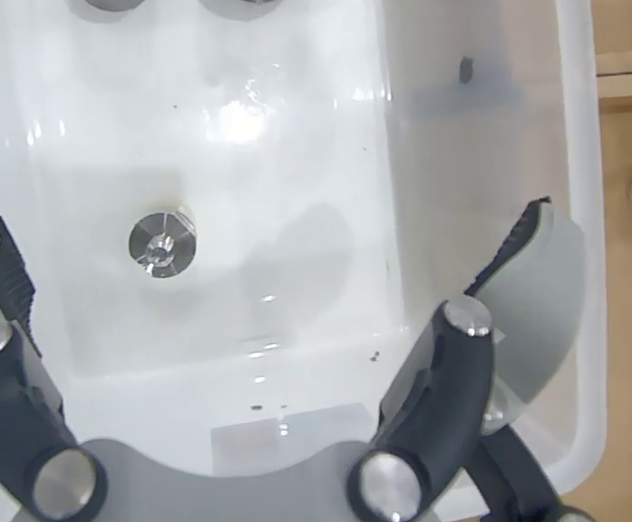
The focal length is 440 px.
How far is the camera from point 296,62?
195 mm

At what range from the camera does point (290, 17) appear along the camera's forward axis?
0.622 ft

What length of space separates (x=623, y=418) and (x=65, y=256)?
329 millimetres

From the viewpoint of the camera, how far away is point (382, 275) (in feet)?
0.762

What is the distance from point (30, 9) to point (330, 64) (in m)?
0.140

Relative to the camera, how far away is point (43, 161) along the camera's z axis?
0.579 feet

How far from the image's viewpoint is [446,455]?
7.6cm

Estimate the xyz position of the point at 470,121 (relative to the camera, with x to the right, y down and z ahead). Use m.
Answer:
(0.057, -0.052, 0.166)

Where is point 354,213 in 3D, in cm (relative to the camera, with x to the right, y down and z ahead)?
(1.8, -2.3, 22.1)

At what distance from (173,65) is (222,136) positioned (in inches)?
1.56

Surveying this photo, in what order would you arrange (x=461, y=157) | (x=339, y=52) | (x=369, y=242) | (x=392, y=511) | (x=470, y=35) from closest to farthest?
(x=392, y=511)
(x=470, y=35)
(x=461, y=157)
(x=339, y=52)
(x=369, y=242)

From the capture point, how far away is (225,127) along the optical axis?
0.194 m

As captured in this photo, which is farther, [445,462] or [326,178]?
[326,178]

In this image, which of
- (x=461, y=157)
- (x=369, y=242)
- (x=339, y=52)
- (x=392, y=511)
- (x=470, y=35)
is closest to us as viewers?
(x=392, y=511)

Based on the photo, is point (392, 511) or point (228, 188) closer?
point (392, 511)

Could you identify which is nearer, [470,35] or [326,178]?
[470,35]

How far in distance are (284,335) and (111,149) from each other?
124 mm

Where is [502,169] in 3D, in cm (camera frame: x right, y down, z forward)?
(6.4, -3.2, 15.7)

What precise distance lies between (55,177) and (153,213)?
0.048 meters

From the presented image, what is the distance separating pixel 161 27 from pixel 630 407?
0.340m

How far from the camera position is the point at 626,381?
0.937 feet

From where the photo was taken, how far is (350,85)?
0.671ft

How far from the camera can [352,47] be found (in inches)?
7.89
